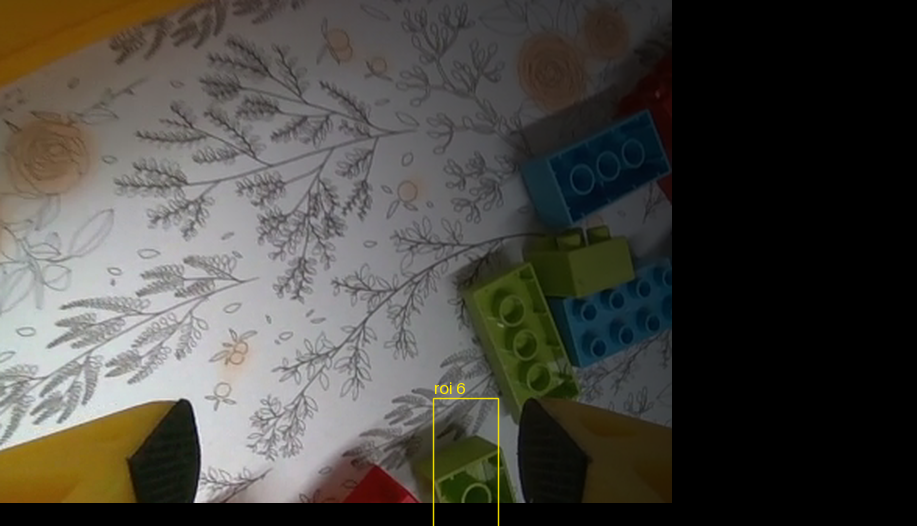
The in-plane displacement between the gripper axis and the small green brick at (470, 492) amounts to 4.7 cm to the right and 13.7 cm down.
